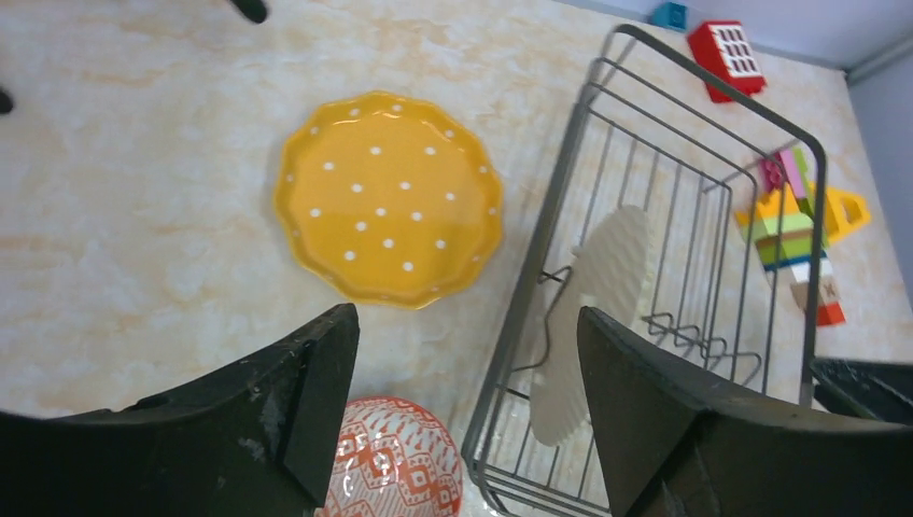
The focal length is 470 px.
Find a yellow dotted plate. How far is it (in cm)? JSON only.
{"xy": [388, 191], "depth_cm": 40.8}
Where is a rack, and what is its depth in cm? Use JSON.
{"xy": [651, 155], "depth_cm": 53.2}
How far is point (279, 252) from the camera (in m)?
0.376
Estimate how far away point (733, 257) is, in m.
0.531
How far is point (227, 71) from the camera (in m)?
0.402
